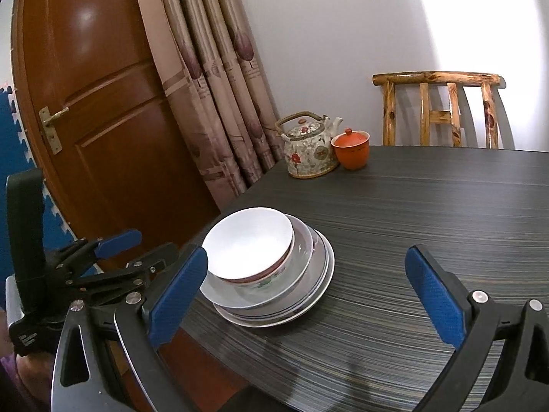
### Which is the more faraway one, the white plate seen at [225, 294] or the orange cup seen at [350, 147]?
The orange cup

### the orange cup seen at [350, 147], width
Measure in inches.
Approximately 3.1 in

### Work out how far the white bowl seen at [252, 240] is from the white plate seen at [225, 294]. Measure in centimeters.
Approximately 7.4 cm

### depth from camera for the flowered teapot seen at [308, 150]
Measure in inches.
Approximately 21.0 in

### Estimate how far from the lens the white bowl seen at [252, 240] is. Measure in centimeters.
Approximately 27.4 cm

